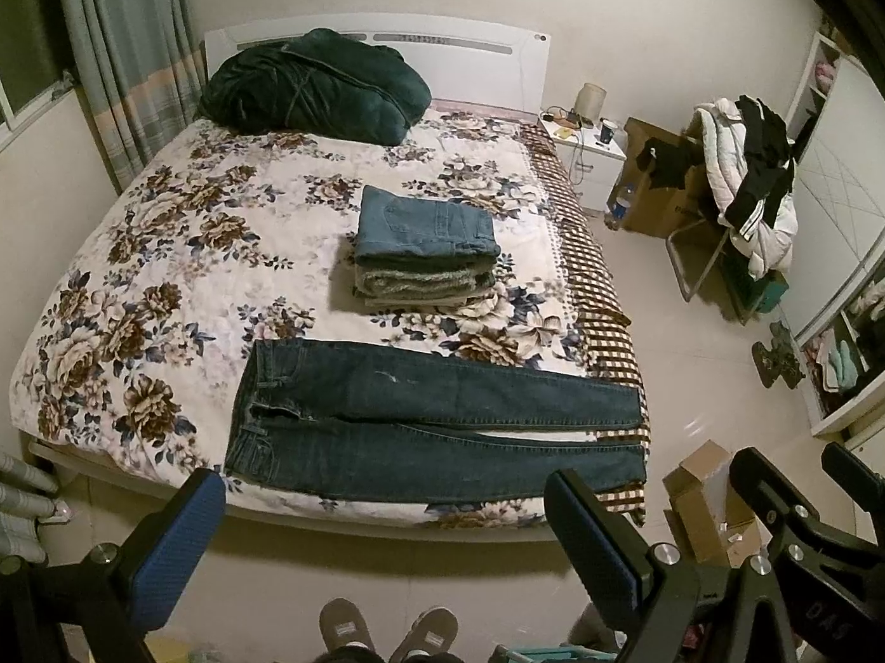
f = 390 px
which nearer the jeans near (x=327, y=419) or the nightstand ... jeans
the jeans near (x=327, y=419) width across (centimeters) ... 29.3
